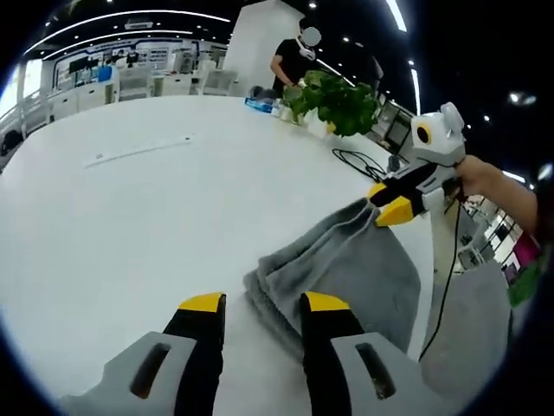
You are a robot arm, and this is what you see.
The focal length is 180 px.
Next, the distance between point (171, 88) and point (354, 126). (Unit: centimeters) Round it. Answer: Looks like 242 cm.
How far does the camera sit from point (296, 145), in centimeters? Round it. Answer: 53 cm, roughly.
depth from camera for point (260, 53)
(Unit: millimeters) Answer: Its depth is about 2129 mm.
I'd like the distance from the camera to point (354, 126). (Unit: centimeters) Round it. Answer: 55 cm, roughly.
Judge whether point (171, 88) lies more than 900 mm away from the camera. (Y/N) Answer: Y
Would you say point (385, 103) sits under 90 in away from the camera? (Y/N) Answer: N
